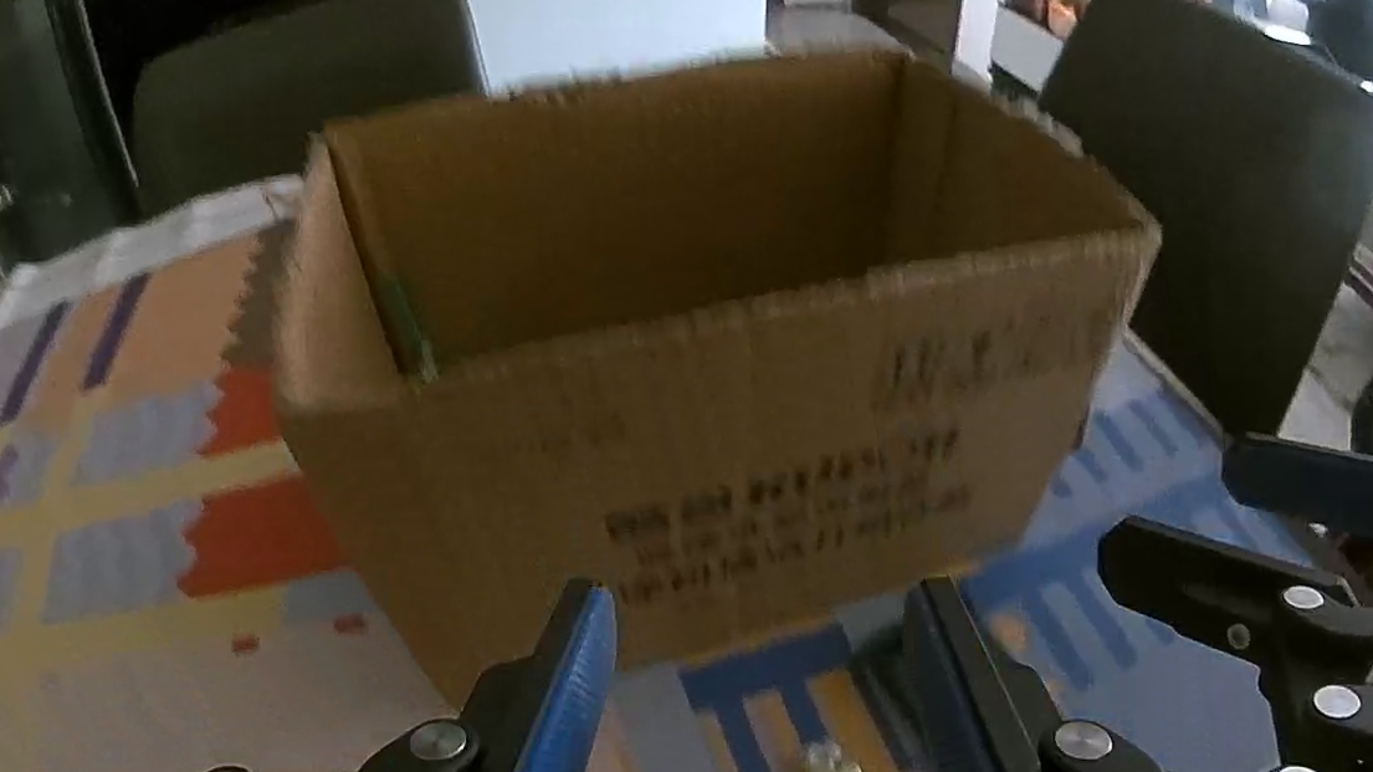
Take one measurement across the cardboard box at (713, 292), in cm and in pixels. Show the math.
Actual size: about 20.1 cm
Edges: (674, 72), (773, 629)
Size in the image = sqrt((773 - 674)^2 + (629 - 72)^2) = 566 px
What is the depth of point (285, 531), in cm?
28.4
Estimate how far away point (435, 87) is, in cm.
61.8
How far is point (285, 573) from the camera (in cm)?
26.9
